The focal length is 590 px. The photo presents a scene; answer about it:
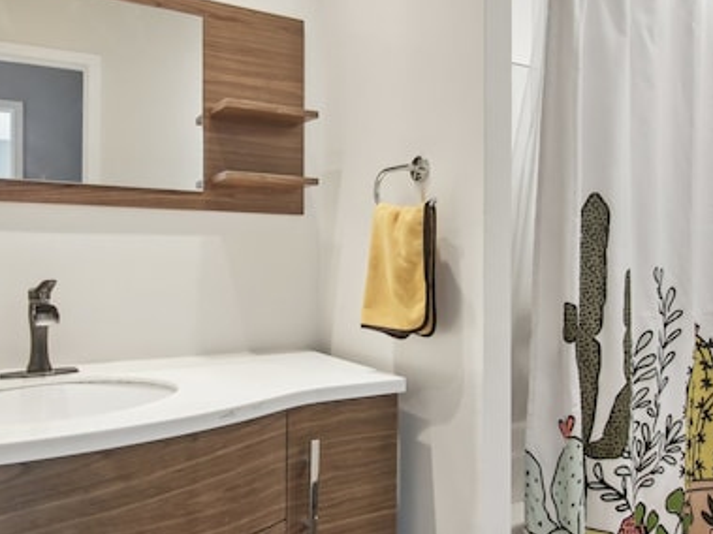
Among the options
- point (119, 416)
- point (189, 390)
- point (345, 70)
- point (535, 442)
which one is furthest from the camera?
point (345, 70)

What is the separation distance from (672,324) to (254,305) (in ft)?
3.80

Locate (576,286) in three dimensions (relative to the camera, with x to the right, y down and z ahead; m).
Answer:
(0.52, 0.05, 1.47)

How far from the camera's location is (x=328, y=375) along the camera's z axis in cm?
145

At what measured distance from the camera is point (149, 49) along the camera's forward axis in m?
1.59

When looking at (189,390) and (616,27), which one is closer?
(189,390)

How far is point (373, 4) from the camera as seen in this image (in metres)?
1.64

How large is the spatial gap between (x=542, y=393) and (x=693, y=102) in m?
0.92

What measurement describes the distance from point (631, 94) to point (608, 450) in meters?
0.89

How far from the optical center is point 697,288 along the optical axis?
1.75 metres

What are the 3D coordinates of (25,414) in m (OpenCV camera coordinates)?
(-0.76, 0.34, 1.29)

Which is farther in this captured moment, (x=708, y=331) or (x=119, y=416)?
(x=708, y=331)

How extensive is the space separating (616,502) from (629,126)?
931 mm

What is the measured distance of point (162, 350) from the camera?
162cm

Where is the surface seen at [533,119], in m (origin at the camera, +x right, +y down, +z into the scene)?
(0.45, -0.38, 1.56)

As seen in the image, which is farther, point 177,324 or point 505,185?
point 177,324

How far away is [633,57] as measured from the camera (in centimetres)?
156

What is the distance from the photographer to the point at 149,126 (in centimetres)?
158

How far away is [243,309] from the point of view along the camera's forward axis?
1.76 metres

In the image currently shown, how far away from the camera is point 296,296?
1.86 meters

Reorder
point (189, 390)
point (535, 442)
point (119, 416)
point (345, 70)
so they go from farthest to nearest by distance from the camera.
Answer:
point (345, 70)
point (535, 442)
point (189, 390)
point (119, 416)

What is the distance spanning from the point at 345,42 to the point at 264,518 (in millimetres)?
1330

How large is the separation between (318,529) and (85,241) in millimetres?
925
